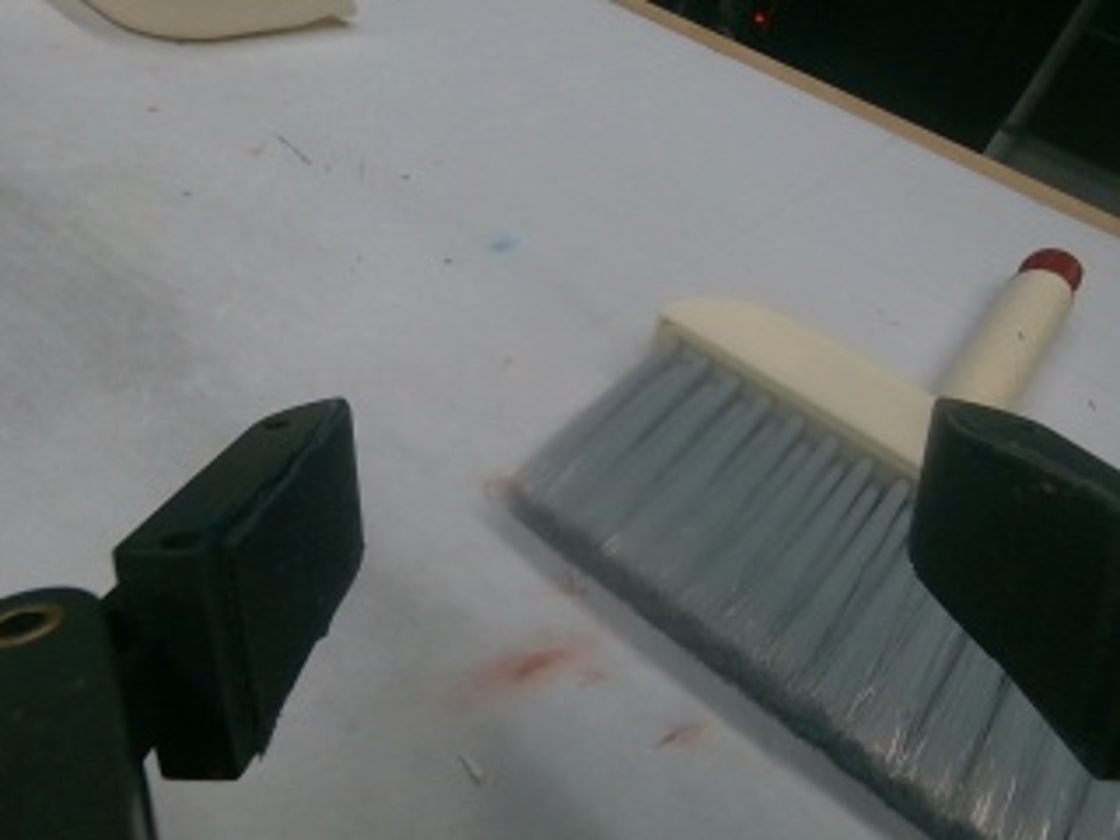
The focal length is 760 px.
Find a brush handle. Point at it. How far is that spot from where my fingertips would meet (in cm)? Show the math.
Where the fingertips would meet: at (636, 464), depth ≈ 11.2 cm
Brush handle: at (1002, 355), depth ≈ 25.0 cm
Ahead = object depth − fingertip depth = 25.0 − 11.2 = 13.8 cm
Right of the fingertips ≈ 13.2 cm
Down from the fingertips ≈ -2.8 cm
Distance = √(ahead² + right² + down²) = √(13.8² + 13.2² + (-2.8)²) = 19.3 cm
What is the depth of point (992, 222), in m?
0.35
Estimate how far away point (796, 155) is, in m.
0.36
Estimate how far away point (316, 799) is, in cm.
12.4
